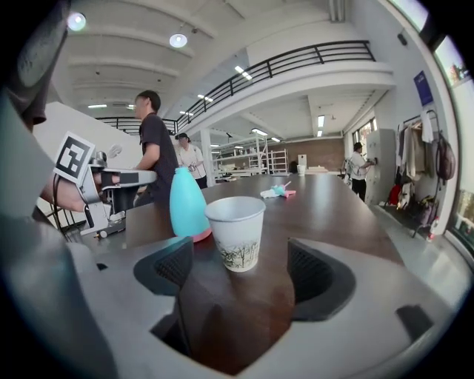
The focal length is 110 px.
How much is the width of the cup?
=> about 5.7 centimetres
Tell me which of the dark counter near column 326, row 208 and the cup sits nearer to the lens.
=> the cup
